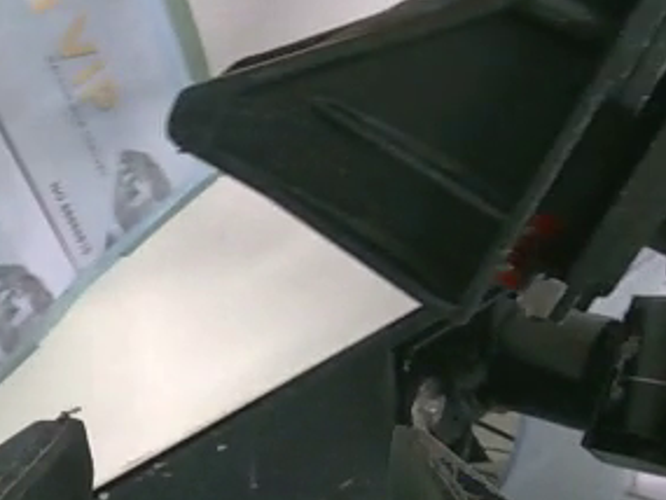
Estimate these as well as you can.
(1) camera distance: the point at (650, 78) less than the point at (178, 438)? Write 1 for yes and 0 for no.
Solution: 1
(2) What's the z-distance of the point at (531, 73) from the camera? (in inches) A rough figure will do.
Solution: 7 inches
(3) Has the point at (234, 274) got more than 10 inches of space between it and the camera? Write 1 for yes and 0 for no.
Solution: 1
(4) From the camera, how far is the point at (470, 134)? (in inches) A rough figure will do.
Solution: 7 inches
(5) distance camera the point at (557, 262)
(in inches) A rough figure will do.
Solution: 8 inches
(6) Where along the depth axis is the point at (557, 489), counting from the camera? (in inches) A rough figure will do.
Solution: 25 inches
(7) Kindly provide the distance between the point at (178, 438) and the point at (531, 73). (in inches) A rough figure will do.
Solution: 8 inches
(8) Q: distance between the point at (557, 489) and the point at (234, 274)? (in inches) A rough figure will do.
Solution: 16 inches
